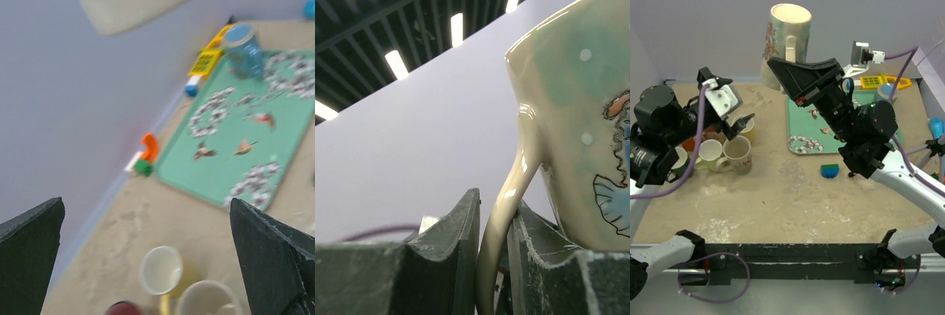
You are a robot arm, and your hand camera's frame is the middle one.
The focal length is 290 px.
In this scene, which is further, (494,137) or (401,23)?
(401,23)

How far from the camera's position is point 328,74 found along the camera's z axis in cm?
255.7

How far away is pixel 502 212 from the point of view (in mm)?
100

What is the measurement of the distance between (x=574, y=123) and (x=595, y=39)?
2.6 centimetres

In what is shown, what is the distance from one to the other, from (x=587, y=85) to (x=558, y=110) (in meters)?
0.012

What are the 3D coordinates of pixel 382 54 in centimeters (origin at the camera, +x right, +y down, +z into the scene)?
(-82.4, -95.1, 272.1)

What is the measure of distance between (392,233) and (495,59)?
50.4 centimetres

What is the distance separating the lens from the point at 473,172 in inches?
27.79

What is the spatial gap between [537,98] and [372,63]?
2940 mm

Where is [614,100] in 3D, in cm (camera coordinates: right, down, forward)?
(4.4, -1.8, 8.6)

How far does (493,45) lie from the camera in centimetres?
74.7

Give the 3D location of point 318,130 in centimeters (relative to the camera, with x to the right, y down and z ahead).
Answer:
(-37.2, -6.4, 72.1)

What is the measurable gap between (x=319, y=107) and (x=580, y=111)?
3104 mm

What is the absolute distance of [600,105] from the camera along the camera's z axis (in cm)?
8.7

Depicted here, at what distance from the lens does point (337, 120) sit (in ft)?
2.377

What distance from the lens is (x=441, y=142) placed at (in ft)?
2.352

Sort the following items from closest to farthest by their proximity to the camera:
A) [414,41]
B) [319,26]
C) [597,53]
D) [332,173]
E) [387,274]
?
1. [387,274]
2. [597,53]
3. [332,173]
4. [319,26]
5. [414,41]

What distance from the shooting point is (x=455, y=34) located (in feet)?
9.693

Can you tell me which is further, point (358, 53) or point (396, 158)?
point (358, 53)

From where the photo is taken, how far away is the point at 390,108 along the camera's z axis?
28.67 inches

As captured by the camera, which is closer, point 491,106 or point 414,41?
point 491,106

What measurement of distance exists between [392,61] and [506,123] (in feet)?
7.914

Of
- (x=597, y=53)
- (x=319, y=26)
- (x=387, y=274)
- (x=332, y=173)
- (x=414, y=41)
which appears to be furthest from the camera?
(x=414, y=41)
